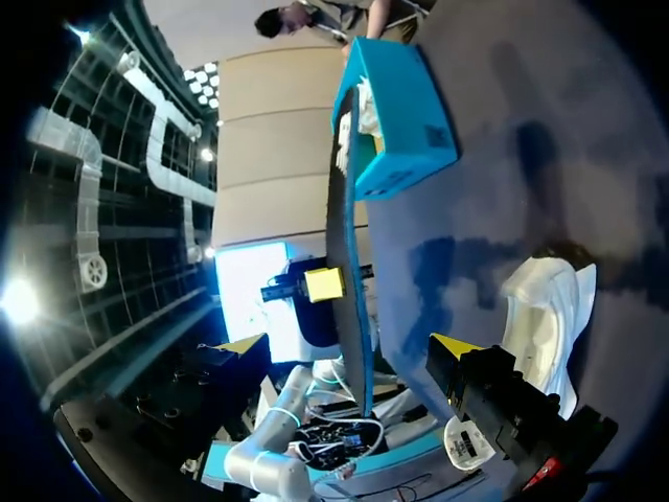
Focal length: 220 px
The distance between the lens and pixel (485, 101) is 22 cm.
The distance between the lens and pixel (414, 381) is 61 cm.
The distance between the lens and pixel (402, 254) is 62 cm.
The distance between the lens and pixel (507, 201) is 24 cm.
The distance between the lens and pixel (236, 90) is 165 cm.
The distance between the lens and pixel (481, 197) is 29 cm.
